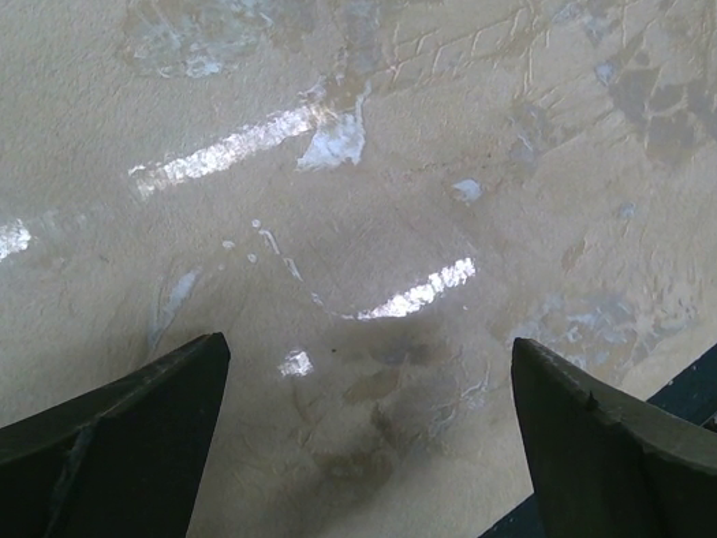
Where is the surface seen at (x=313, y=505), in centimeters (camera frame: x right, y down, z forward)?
(-1.4, 7.2, 16.4)

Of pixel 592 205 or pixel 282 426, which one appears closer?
pixel 282 426

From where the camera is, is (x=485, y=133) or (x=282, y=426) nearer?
(x=282, y=426)

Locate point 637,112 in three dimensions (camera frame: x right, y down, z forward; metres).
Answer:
(0.110, -0.062, 0.201)

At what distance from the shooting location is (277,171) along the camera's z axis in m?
0.161

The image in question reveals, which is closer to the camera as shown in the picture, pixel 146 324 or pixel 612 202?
pixel 146 324

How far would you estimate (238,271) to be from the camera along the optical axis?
157mm

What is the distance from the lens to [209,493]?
0.155 m

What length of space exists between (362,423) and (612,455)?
9.9 centimetres

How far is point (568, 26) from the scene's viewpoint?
192 millimetres

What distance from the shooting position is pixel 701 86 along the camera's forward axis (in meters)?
0.212

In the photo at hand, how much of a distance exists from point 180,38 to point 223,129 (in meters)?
0.027

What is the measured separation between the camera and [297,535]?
16.2cm

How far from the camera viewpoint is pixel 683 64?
209mm

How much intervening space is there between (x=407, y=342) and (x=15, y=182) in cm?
11.8

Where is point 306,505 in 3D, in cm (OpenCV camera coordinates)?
(-1.6, 7.2, 16.3)

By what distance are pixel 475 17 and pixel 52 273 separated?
15.4cm

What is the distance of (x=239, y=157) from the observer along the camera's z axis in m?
0.158

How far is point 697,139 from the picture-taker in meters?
0.211

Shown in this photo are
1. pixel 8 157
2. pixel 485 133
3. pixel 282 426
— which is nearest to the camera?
pixel 8 157

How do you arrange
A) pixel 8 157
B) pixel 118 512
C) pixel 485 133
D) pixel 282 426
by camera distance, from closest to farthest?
pixel 118 512 < pixel 8 157 < pixel 282 426 < pixel 485 133

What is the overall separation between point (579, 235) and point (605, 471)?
127 mm

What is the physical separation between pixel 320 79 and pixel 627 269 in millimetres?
135
